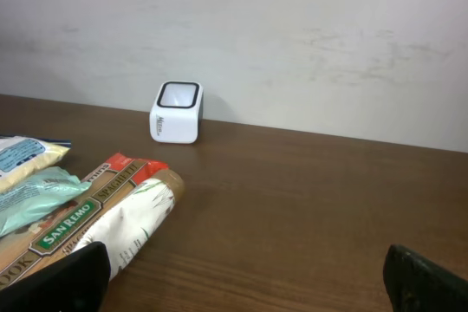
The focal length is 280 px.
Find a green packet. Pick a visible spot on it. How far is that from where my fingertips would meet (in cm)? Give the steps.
Where the fingertips would meet: at (244, 258), depth ≈ 9.5 cm
Green packet: at (3, 211), depth ≈ 27.5 cm
Ahead = object depth − fingertip depth = 27.5 − 9.5 = 18.0 cm
Right of the fingertips ≈ -23.8 cm
Down from the fingertips ≈ 2.1 cm
Total distance = √(ahead² + right² + down²) = √(18.0² + (-23.8)² + 2.1²) = 29.9 cm
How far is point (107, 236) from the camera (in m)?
0.264
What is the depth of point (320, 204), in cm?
40.2
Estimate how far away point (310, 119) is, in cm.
61.2
